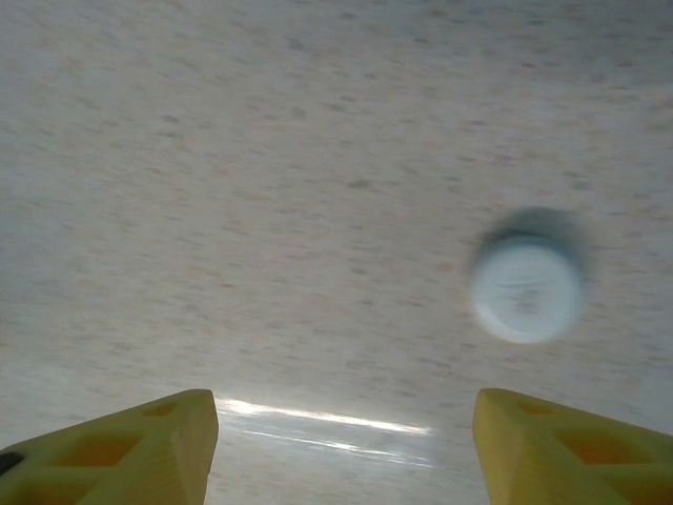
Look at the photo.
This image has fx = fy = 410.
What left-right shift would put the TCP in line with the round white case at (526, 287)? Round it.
right: 0.08 metres

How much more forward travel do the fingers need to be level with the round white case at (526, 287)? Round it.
0.09 metres

